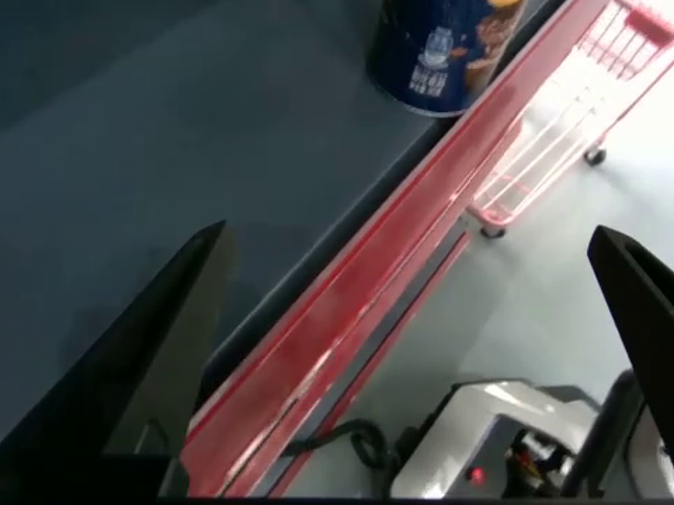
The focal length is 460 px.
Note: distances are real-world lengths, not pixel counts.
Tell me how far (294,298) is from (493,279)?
1134 millimetres

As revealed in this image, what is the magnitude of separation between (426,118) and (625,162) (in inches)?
60.36

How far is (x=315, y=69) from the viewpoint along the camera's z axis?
0.798ft

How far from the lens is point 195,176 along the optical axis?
0.689ft

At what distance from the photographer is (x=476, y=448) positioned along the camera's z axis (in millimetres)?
860

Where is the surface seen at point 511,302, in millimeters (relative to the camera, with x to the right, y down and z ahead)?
(481, 137, 1206)

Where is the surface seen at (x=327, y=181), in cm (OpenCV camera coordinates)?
(-0.3, -3.2, 21.2)

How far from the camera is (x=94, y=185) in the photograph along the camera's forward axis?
204 mm

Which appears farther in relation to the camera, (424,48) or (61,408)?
(424,48)

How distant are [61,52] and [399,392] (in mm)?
987

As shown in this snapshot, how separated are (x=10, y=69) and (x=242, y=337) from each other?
170 mm

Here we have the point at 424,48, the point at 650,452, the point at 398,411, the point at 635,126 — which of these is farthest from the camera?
the point at 635,126

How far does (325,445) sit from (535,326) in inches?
25.63

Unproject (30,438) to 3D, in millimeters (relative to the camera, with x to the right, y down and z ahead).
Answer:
(-46, 28, 73)

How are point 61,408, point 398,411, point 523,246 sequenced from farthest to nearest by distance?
point 523,246 → point 398,411 → point 61,408

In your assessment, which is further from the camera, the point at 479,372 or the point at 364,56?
the point at 479,372

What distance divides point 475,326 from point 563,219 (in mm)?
468

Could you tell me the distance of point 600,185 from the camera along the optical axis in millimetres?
1391

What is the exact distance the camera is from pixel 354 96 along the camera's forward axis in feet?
0.78

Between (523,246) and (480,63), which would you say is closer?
(480,63)

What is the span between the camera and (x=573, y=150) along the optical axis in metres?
1.40

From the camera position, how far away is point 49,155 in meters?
0.21

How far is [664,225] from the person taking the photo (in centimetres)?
136.2
